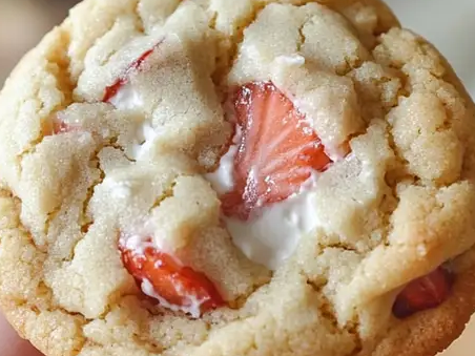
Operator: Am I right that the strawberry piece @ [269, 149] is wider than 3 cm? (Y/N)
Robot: N
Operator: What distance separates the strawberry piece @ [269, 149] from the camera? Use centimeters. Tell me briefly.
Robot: 27 cm, roughly.
